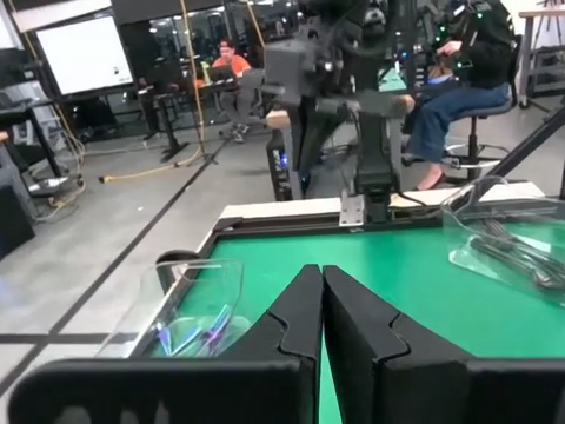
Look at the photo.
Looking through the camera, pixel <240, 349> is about 61 mm away.
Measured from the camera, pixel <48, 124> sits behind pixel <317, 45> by 4152 mm.
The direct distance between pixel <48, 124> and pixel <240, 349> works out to 5345 mm.
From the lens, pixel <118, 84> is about 5146 mm away.
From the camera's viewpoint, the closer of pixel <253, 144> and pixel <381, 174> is pixel <381, 174>.
